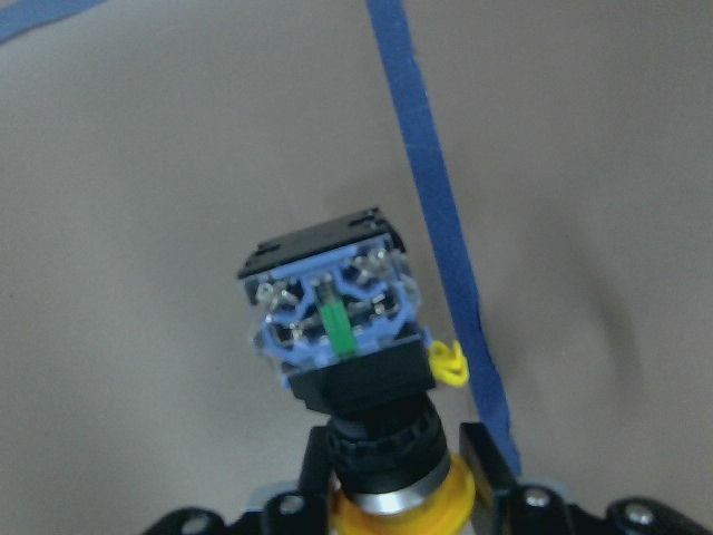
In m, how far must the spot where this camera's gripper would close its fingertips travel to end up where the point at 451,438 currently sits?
0.02

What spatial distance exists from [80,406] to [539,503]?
15.3cm

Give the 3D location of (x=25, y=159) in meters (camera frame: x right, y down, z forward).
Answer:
(-0.106, -0.035, 0.164)

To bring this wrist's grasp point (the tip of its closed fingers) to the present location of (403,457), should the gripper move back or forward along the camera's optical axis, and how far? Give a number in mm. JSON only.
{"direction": "back", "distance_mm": 42}

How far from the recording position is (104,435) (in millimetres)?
182

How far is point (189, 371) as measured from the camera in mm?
173

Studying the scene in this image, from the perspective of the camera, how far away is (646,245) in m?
0.15

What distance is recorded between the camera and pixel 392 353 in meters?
0.11

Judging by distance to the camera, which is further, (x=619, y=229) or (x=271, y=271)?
(x=619, y=229)

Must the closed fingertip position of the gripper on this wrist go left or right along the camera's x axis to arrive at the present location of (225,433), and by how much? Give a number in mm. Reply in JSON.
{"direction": "left", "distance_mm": 57}

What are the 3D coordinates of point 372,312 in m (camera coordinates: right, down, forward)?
(0.003, 0.009, 0.110)

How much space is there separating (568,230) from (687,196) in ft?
0.11

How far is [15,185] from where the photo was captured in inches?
6.53

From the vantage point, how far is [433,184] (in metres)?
0.15

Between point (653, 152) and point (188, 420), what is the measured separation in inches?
6.53

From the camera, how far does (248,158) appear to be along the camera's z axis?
155 millimetres

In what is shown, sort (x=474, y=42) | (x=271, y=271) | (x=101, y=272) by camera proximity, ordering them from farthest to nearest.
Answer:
(x=101, y=272)
(x=474, y=42)
(x=271, y=271)

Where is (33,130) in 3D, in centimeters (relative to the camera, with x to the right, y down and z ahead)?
(-10.1, -4.3, 16.1)

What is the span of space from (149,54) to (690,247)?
165mm

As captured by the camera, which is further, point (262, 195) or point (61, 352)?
point (61, 352)

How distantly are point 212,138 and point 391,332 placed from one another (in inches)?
3.38

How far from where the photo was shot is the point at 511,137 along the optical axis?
145mm

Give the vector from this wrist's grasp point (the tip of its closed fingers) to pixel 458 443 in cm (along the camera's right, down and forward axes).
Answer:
(2.0, -0.2, 0.5)

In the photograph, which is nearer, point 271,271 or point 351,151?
point 271,271

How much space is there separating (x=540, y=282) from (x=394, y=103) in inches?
2.65

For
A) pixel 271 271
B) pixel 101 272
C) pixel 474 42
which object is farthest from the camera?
pixel 101 272

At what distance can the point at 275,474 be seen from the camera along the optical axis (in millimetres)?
177
